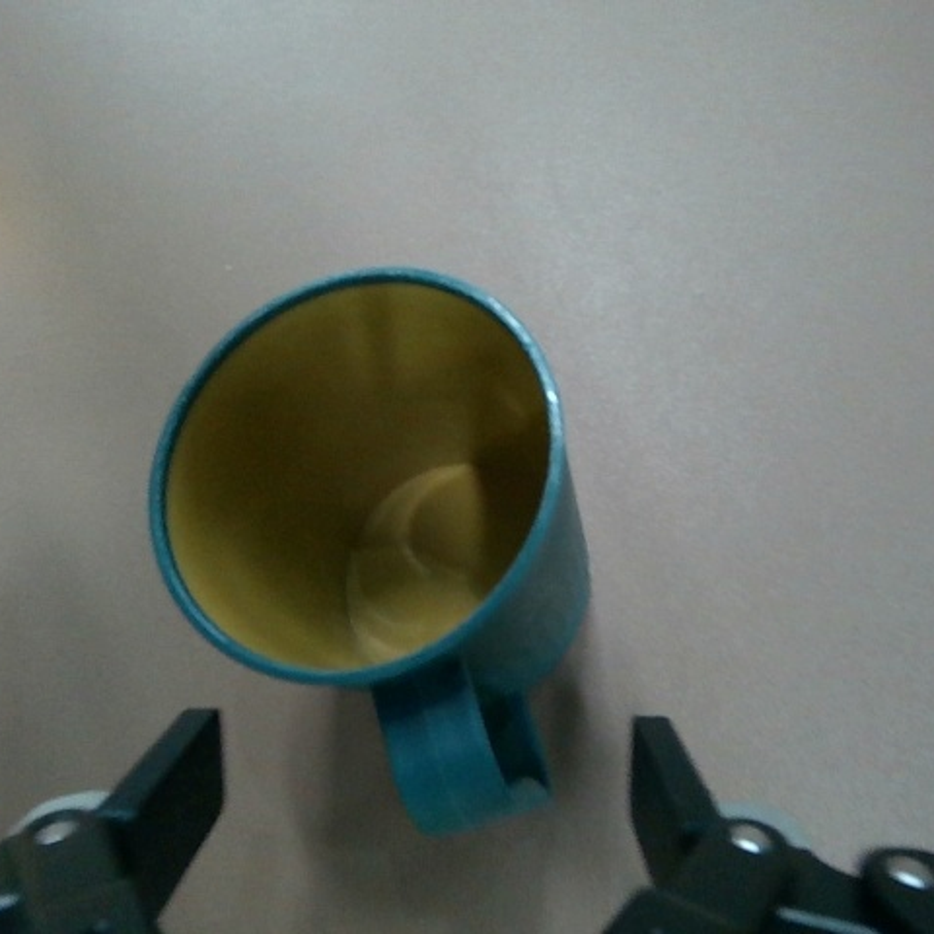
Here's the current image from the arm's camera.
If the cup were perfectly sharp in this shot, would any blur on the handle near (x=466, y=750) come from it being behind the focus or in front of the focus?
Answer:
in front of the focus
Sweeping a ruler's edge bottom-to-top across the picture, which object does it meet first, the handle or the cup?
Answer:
the handle
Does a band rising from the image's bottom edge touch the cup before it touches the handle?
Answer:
no
